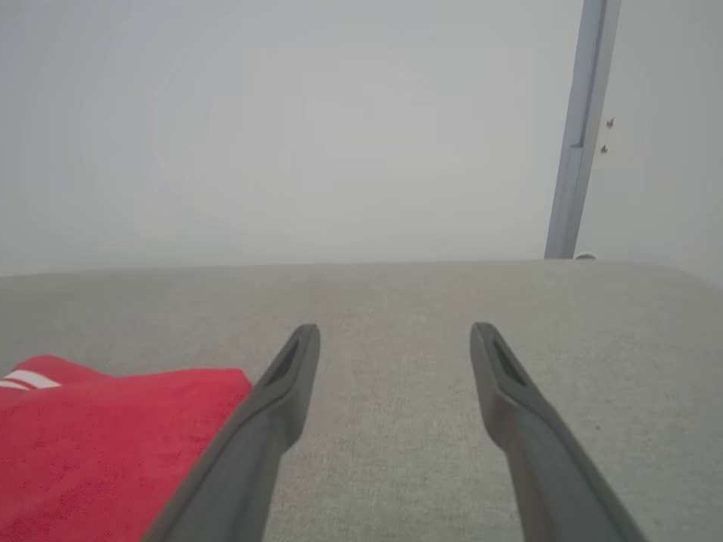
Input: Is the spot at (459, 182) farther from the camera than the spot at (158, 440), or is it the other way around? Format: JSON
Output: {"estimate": "spot at (459, 182)"}
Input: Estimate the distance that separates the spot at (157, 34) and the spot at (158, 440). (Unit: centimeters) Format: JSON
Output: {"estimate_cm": 52.9}
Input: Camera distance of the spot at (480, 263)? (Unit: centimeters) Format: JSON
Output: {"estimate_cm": 42.7}
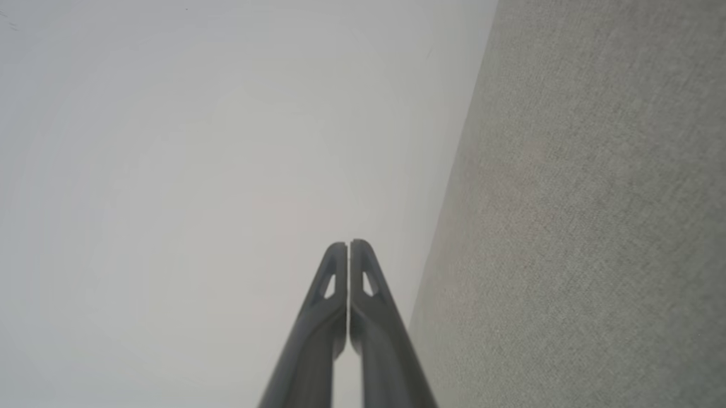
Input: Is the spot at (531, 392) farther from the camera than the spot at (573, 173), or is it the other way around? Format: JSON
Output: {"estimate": "spot at (531, 392)"}
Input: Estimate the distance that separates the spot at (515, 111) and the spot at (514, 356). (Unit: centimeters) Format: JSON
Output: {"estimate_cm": 17.8}
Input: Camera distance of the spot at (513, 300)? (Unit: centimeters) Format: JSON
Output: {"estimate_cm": 25.2}
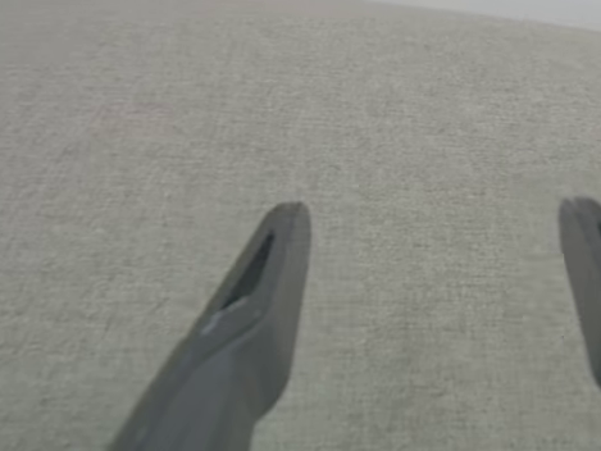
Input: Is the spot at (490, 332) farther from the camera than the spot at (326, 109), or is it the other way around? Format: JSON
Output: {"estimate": "spot at (326, 109)"}
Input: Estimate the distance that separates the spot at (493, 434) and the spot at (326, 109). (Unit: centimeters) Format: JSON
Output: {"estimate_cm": 14.9}
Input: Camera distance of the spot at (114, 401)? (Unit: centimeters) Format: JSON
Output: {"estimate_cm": 18.6}
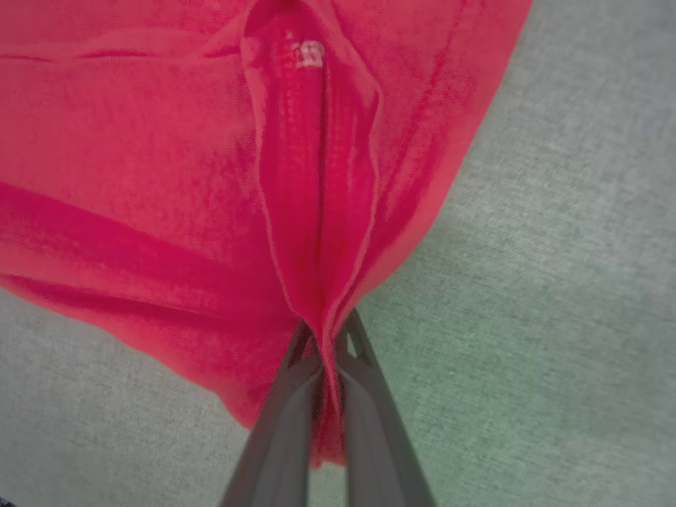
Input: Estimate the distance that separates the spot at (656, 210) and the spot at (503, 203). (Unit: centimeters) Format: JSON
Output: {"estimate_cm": 4.5}
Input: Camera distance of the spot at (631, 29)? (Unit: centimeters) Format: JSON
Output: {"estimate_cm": 10.2}
